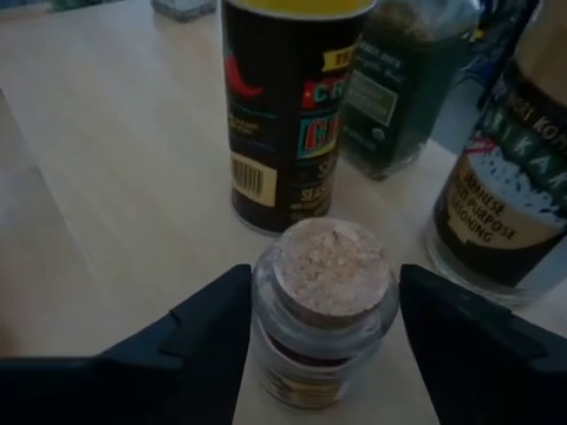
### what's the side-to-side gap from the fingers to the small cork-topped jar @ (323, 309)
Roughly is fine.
Left: 3 mm

